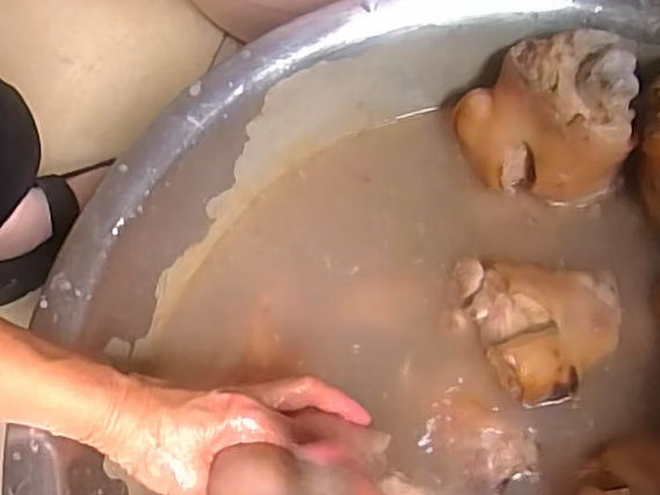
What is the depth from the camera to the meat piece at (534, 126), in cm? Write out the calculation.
Opposite edges: (453, 115), (635, 115)
Real span across the line of sight ≈ 11.6 cm
Span in pixels = 635 - 453 = 182 px
Focal length ≈ 660 px
Distance = focal length × real span / span in pixels = 660 × 11.6 / 182 = 42.1 cm
